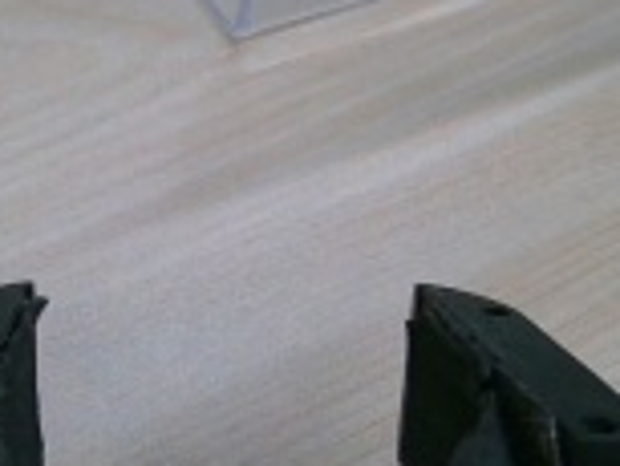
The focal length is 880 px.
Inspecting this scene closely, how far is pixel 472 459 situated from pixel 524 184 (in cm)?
9.8

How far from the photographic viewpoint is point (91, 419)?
0.128 metres

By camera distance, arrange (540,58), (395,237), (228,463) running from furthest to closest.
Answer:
1. (540,58)
2. (395,237)
3. (228,463)

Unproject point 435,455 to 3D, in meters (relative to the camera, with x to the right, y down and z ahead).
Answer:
(0.013, 0.024, 0.097)

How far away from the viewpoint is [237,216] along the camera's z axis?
0.156 m

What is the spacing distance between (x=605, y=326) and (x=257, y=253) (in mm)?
62

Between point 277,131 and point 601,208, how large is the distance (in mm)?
62

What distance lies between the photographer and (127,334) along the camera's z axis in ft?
0.452

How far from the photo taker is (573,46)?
0.664ft

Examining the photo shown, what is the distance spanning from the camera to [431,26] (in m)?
0.196

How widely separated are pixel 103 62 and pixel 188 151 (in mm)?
26

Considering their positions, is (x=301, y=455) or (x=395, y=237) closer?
(x=301, y=455)

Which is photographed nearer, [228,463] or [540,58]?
[228,463]

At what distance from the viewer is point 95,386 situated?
0.431ft

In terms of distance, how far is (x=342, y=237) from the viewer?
15.9 cm

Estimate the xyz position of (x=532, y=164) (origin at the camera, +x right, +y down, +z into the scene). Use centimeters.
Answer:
(4.1, -1.3, 18.0)

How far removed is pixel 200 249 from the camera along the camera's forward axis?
0.150 m

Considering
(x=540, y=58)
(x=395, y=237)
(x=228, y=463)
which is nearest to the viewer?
(x=228, y=463)

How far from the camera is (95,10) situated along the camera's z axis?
17.6cm

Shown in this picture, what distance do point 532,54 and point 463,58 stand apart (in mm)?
16

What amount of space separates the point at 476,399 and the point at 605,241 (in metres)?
0.094

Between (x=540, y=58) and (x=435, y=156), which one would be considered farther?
(x=540, y=58)

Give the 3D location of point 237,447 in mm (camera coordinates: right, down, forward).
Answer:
(-11, 33, 132)
